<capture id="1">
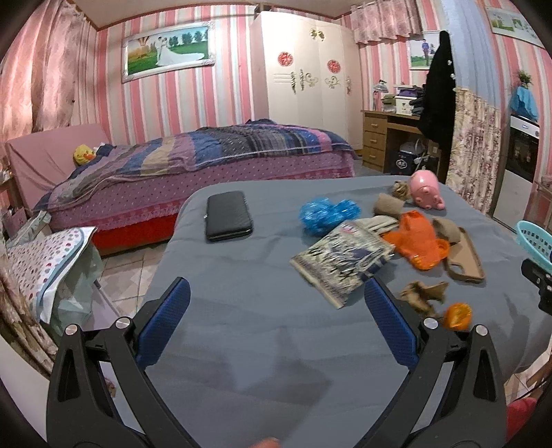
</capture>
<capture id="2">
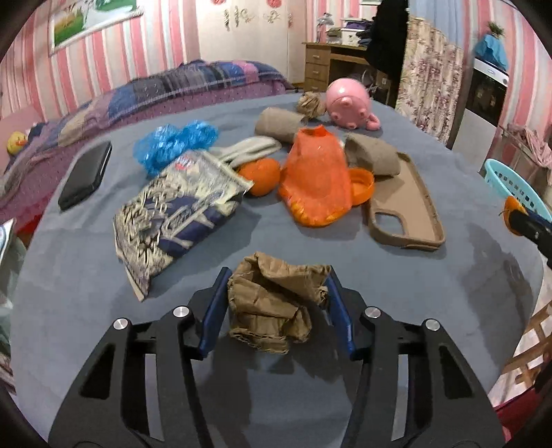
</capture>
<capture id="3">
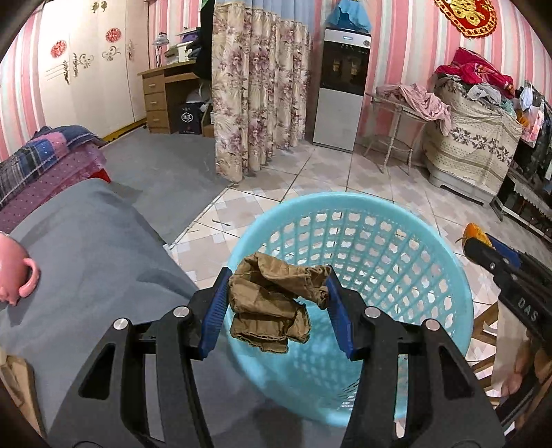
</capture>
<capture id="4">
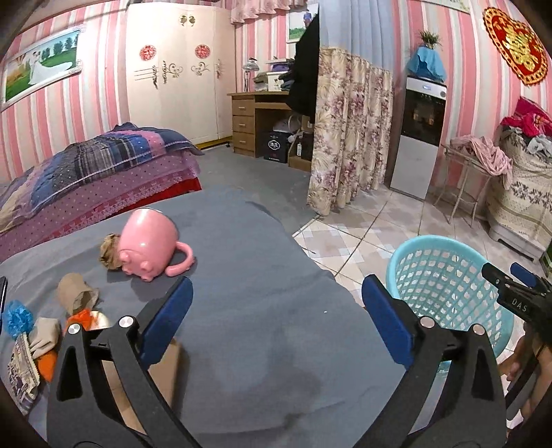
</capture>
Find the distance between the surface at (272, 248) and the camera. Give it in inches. 11.6 inches
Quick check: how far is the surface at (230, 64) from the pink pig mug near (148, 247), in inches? 123.9 inches
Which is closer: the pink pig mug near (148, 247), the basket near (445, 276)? The pink pig mug
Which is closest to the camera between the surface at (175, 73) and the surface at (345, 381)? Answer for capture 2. The surface at (345, 381)
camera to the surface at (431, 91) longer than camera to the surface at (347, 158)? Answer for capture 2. Yes
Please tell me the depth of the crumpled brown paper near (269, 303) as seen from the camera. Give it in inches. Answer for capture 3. 4.0 inches
